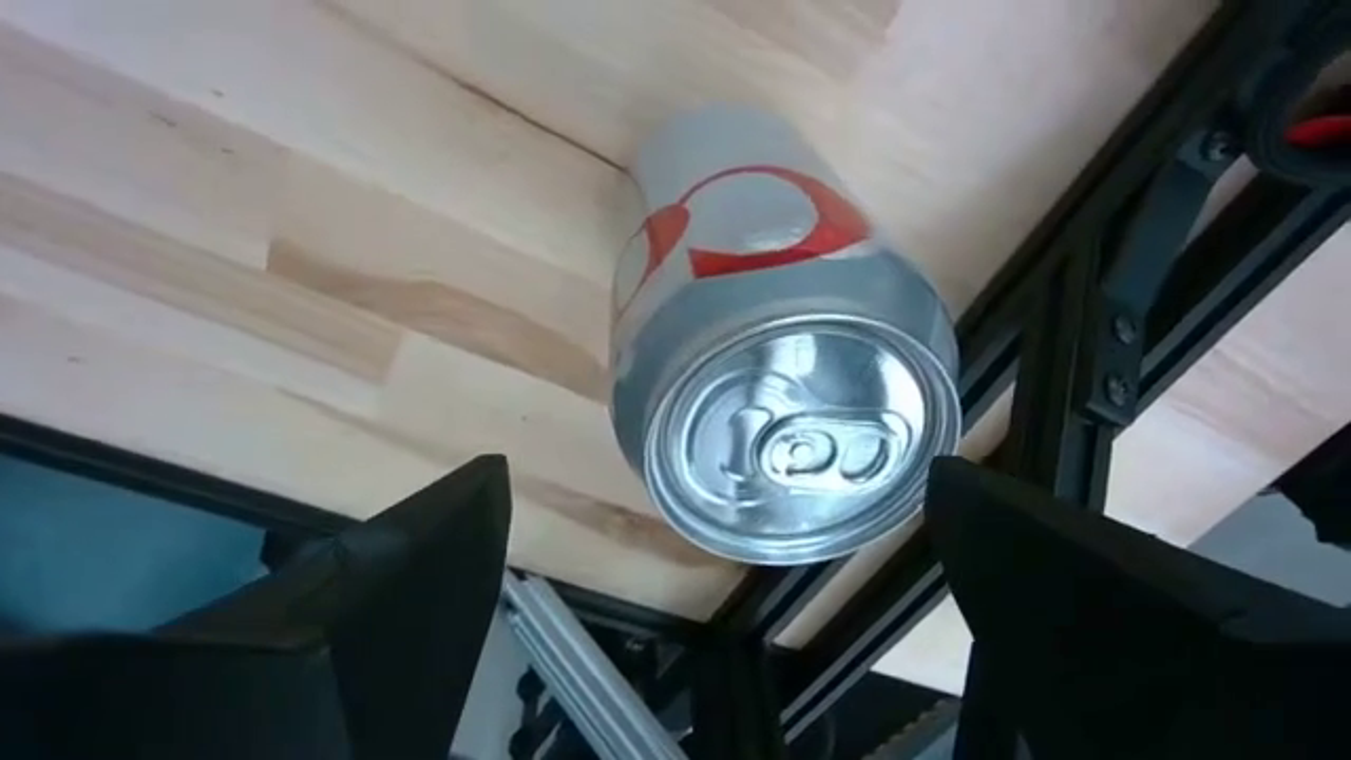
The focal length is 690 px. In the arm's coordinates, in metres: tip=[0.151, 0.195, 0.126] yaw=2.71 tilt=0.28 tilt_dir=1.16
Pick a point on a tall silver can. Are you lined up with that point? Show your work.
Tall silver can: pixel (786, 410)
Going straight down, the gripper lands at: (733, 450)
Error right in the picture ≈ 0.009 m
Error up in the picture ≈ 0.007 m
Picture right, in the arm's axes = (cos(yaw), sin(yaw)) = (cos(2.71), sin(2.71)) = (-0.908, 0.418)
Picture up, in the arm's axes = (-sin(yaw), cos(yaw)) = (-0.418, -0.908)
Move = error right × picture right + error up × picture up = 0.009 × (-0.908, 0.418) + 0.007 × (-0.418, -0.908) = (-0.011, -0.003) m
New position = tip + move = (0.151, 0.195) + (-0.011, -0.003) = (0.140, 0.192) m
Length of the move = √((-0.011)² + (-0.003)²) = 0.011 m
Lined up (within 0.02 m)? 0.011 < 0.02, so yes
